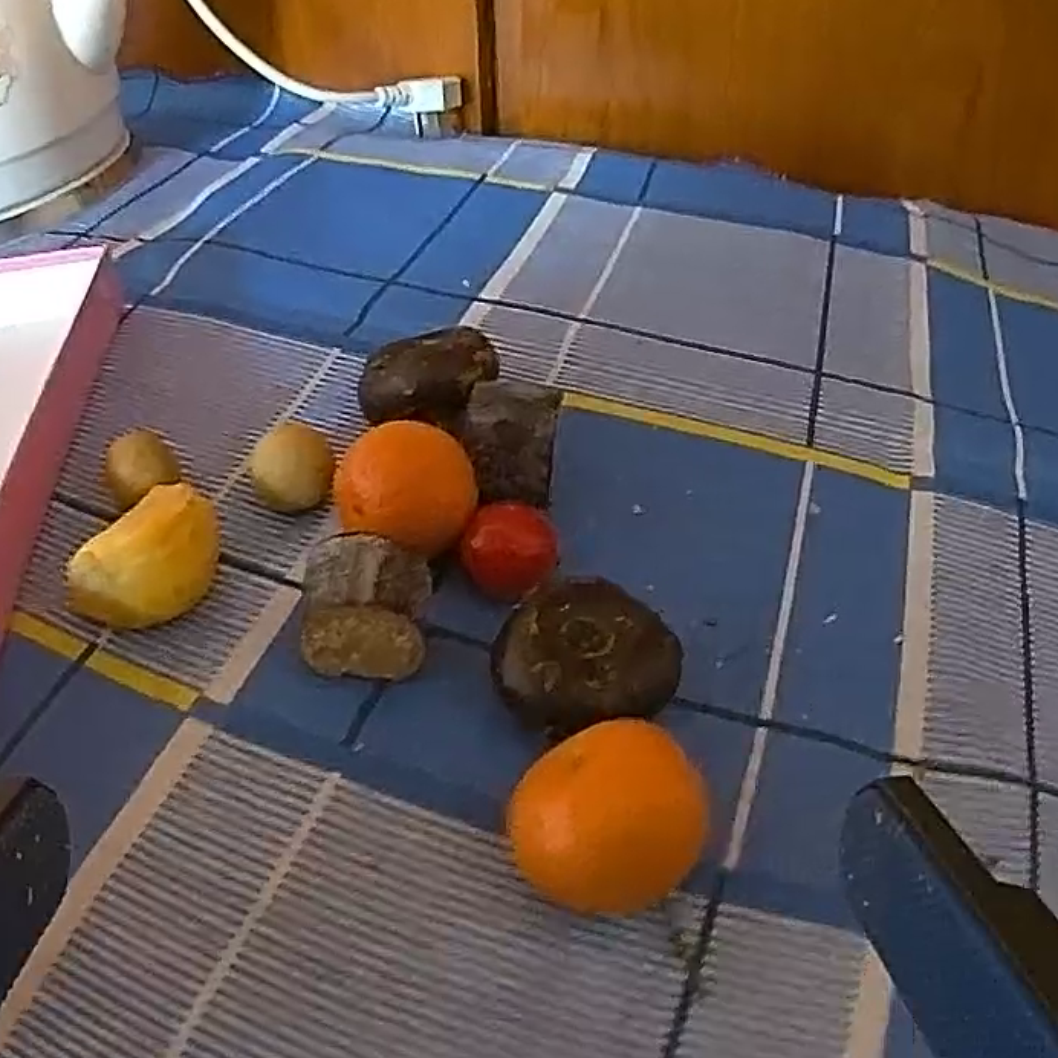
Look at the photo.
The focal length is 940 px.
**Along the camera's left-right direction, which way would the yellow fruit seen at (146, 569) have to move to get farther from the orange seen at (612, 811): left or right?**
left

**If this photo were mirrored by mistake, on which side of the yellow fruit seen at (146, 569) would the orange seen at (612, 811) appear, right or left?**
left

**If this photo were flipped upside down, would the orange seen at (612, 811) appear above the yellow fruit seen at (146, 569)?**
yes

